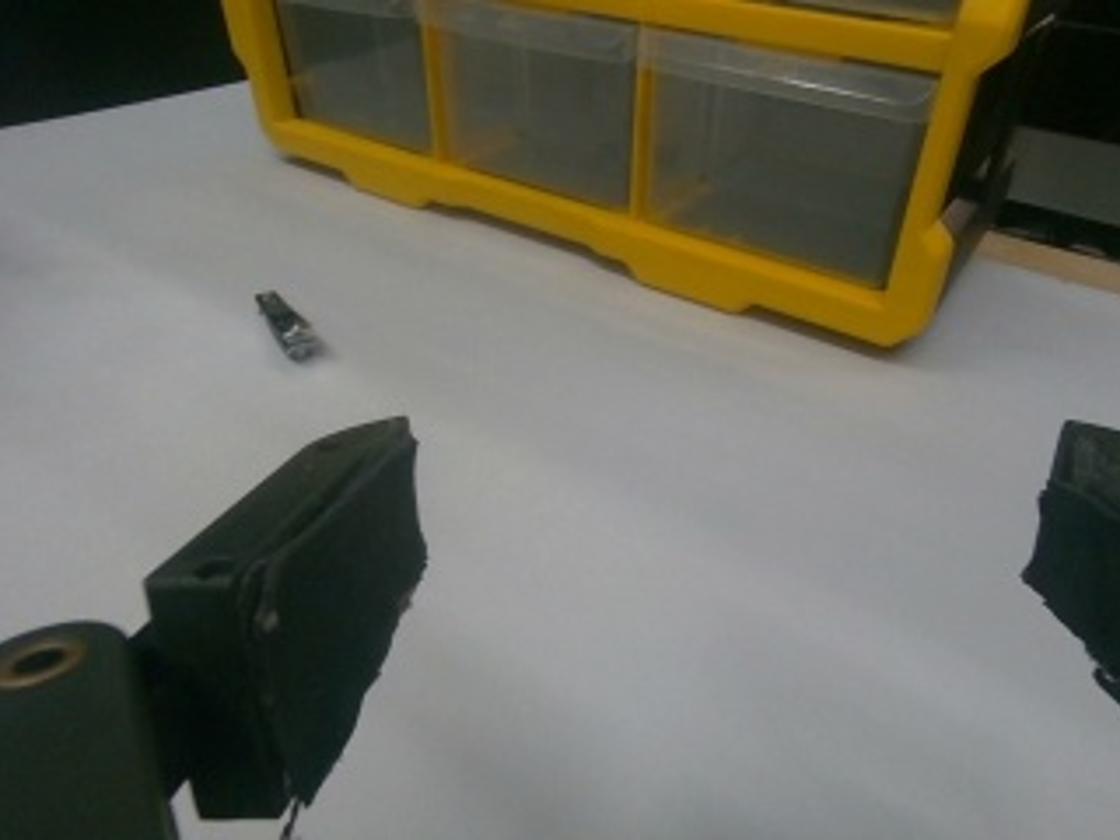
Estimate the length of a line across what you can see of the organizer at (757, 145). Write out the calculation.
Actual size ≈ 33.6 cm
Edges: (344, 173), (1006, 173)
Size in the image = 1006 − 344 = 662 px
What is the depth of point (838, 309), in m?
0.301
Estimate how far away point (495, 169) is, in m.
0.378
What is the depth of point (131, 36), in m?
0.530
